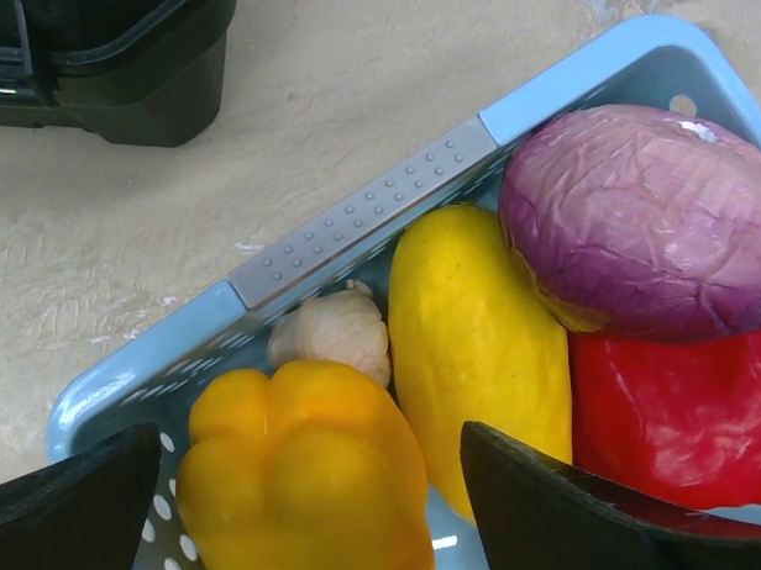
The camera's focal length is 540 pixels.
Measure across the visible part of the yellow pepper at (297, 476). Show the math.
Actual size ≈ 6.9 cm
Edge pixels: (178, 476), (426, 476)
Size in pixels = 426 − 178 = 248 px
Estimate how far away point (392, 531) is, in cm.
12.7
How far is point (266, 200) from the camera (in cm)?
22.5
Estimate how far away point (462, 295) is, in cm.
16.2
